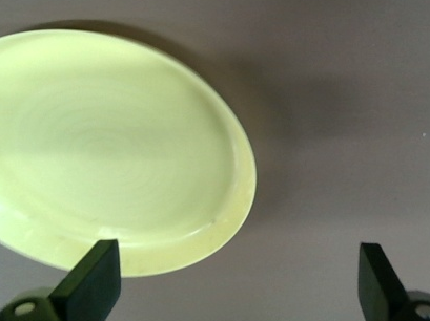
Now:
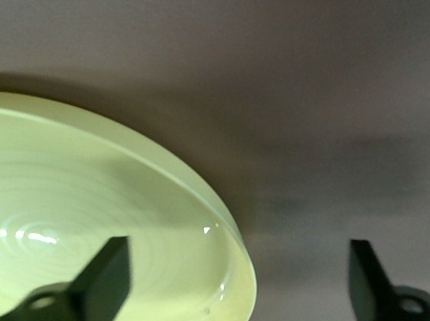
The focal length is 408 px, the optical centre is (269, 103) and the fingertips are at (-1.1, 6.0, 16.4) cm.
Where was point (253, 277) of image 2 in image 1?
[252, 191]
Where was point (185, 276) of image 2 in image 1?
[201, 186]
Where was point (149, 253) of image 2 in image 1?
[176, 168]
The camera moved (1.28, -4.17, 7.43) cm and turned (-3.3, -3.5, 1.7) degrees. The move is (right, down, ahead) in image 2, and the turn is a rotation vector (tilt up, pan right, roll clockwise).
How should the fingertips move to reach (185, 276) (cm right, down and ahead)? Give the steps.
In image 1: (201, 186)
Lens distortion: small
With the camera's turn undone = (201, 186) rotated by (3.3, 3.5, -1.7) degrees = (229, 163)
Shift in y = 163 - 276 = -113 px
Pixels from centre = 163 - 103 = 60 px
Depth = (focal length × move down - pixels from centre × move ahead) / shift = (408 × (-4.17) - 60 × 7.43) / (-113) = (-1701.36 - 445.8) / (-113) = -2147.16 / (-113) = 19.0 cm
Right of the camera = (x - centre x) × depth / focal length = (185 - 269) × 19.0 / 408 = -3.9 cm
Down from the camera = (y - centre y) × depth / focal length = (276 - 103) × 19.0 / 408 = 8.1 cm
Offset = (right, down, depth) - fingertips = (-3.9, 8.1, 19.0) - (-1.1, 6.0, 16.4) = (-2.8, 2.1, 2.6) cm
Between the fingers? no
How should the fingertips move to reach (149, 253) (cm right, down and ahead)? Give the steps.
In image 1: (176, 168)
Lens distortion: small
With the camera's turn undone = (176, 168) rotated by (3.3, 3.5, -1.7) degrees = (204, 146)
Shift in y = 146 - 253 = -107 px
Pixels from centre = 146 - 103 = 43 px
Depth = (focal length × move down - pixels from centre × move ahead) / shift = (408 × (-4.17) - 43 × 7.43) / (-107) = (-1701.36 - 319.49) / (-107) = -2020.85 / (-107) = 18.9 cm
Right of the camera = (x - centre x) × depth / focal length = (149 - 269) × 18.9 / 408 = -5.6 cm
Down from the camera = (y - centre y) × depth / focal length = (253 - 103) × 18.9 / 408 = 6.9 cm
Offset = (right, down, depth) - fingertips = (-5.6, 6.9, 18.9) - (-1.1, 6.0, 16.4) = (-4.5, 0.9, 2.5) cm
Between the fingers? no
